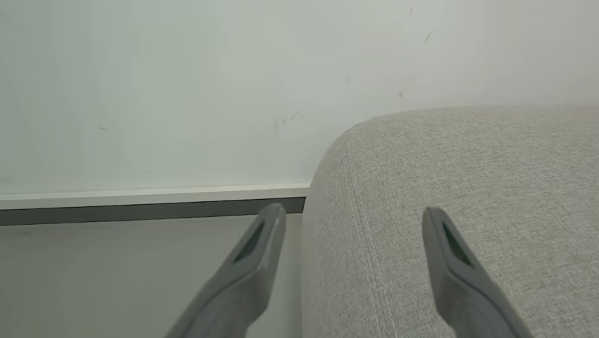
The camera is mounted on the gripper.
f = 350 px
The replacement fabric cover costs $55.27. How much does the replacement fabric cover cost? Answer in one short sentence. The replacement fabric cover costs $55.27.
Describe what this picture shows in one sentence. An open two-fingered gripper is in front of a rounded, grey fabric-covered piece that looks like upholstered furniture, with a scuffed pale wall behind it.
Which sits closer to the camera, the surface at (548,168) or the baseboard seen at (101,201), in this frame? surface at (548,168)
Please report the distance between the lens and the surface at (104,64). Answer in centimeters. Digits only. 54.7
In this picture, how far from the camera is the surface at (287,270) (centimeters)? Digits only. 57.8
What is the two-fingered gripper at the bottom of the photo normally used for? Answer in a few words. Grasping and moving objects
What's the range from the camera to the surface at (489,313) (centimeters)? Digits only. 6.3
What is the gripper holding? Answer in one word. Nothing
